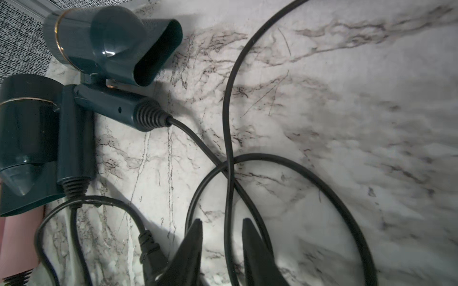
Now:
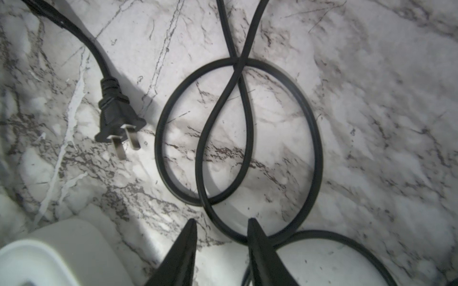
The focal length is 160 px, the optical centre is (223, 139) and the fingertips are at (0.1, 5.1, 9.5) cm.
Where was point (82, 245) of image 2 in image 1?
out of view
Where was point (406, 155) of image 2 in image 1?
out of view
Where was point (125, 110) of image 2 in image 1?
[154, 263]
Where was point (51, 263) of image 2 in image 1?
out of view
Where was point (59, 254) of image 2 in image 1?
out of view
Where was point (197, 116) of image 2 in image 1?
[210, 237]
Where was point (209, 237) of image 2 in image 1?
out of view
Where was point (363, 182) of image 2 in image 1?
[428, 255]
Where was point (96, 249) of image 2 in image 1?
out of view
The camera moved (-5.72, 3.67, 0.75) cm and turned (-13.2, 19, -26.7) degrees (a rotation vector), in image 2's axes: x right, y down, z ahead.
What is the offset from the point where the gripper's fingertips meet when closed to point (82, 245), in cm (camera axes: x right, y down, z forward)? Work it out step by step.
Same point in image 1: out of view, so can't triangulate
Estimated depth ~ 9.7 cm
Right of the camera ~ -8.5 cm
Down from the camera ~ 6.0 cm
Offset = (right, down, depth) - fingertips = (-8.5, 6.0, 9.7) - (0.1, 5.1, 9.5) = (-8.6, 0.9, 0.2) cm
Would closing now pinch that exact spot? no
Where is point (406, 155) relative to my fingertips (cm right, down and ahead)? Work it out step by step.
Same point in image 1: out of view, so can't triangulate
Estimated depth ~ 11.1 cm
Right of the camera = (x - centre x) * depth / focal length = (406 - 223) * 11.1 / 160 = 12.7 cm
Down from the camera = (y - centre y) * depth / focal length = (155 - 139) * 11.1 / 160 = 1.1 cm
Offset = (right, down, depth) - fingertips = (12.7, 1.1, 11.1) - (0.1, 5.1, 9.5) = (12.6, -4.0, 1.6) cm
Would closing now pinch that exact spot? no
